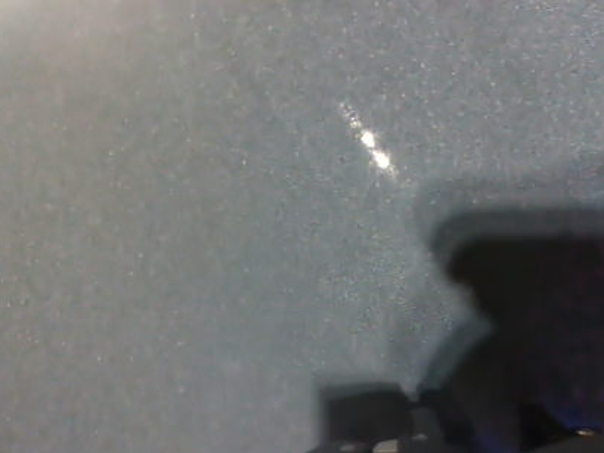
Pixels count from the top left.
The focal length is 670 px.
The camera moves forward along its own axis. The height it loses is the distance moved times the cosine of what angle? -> about 9°
